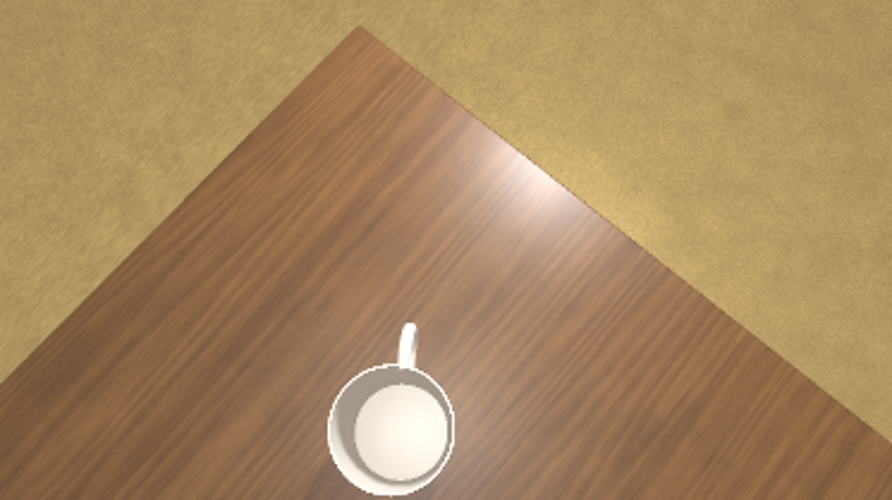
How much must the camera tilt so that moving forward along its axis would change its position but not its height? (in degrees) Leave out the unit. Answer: 76
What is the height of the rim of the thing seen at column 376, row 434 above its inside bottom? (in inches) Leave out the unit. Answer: 4.2
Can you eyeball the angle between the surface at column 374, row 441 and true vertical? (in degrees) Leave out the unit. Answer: 90
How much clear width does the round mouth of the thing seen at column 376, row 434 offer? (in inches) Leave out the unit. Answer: 3.5
